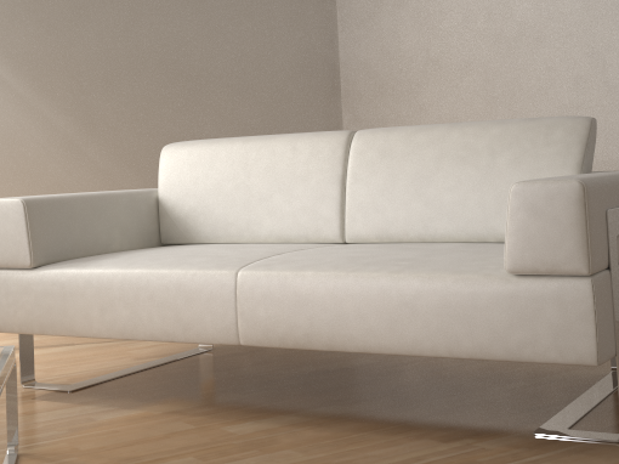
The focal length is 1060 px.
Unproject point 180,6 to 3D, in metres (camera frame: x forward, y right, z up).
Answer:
(5.13, -0.64, 1.11)

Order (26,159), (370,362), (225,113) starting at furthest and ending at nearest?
(225,113), (26,159), (370,362)

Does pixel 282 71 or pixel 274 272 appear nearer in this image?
pixel 274 272

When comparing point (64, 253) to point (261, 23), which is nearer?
point (64, 253)

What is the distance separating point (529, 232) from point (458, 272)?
198mm

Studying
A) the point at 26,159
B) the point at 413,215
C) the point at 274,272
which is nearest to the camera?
the point at 274,272

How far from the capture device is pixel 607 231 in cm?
240

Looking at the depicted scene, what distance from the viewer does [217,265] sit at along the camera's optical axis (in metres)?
2.79

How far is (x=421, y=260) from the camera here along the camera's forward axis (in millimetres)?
2586

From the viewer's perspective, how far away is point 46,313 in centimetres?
302

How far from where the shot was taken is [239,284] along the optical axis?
2.70 metres

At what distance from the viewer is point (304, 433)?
103 inches

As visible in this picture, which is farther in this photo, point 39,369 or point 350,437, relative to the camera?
point 39,369

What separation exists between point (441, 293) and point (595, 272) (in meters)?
0.34

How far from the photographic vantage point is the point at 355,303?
2546 mm

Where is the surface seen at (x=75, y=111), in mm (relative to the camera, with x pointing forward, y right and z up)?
(4823, -1077, 554)

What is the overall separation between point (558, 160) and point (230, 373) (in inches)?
47.7

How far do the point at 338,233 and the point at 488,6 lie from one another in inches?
79.7

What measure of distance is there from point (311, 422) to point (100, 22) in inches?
110

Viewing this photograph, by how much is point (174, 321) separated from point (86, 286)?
0.31 m

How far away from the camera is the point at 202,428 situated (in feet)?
8.84

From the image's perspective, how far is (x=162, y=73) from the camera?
16.7ft

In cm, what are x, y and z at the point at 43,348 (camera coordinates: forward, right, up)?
(402, -100, -43)
